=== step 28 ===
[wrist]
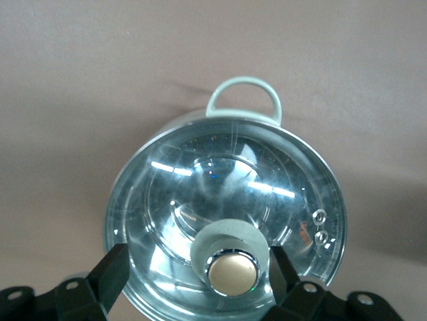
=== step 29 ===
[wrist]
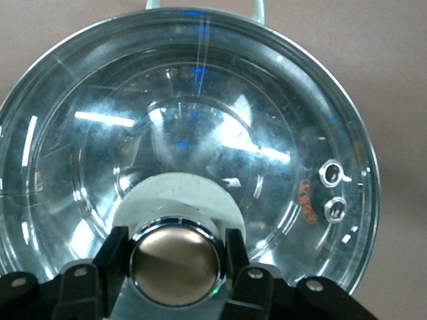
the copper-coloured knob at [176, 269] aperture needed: 38 mm.
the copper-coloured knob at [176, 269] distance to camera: 142 mm.
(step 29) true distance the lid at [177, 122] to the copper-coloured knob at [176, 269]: 93 mm.
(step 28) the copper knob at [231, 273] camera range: 197 mm.
